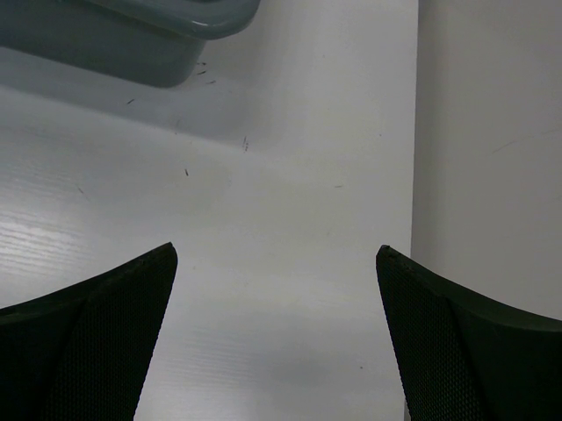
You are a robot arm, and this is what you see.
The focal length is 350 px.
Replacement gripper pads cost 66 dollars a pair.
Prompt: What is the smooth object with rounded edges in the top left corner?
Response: It looks like part of a plastic bin or tub, though only its corner and rim are in view.

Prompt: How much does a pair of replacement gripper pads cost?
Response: 66 dollars

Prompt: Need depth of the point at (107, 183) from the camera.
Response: 29.9 centimeters.

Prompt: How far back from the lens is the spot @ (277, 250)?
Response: 35.3 centimeters.

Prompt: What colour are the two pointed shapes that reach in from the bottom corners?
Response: They are black.

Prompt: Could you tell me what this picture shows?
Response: It shows a pale, scuffed tabletop seen from above, with part of a rounded grey container at the top left and two dark gripper fingers coming in from the bottom corners.

